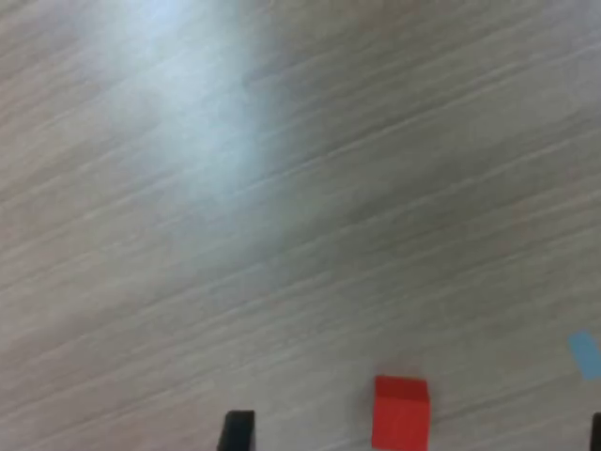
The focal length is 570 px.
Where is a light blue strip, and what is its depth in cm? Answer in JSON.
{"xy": [587, 356], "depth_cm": 27.6}
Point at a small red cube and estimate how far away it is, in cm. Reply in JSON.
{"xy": [401, 406], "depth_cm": 26.6}
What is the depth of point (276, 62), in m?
0.276
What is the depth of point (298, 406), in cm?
30.0
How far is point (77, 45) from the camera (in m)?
0.289
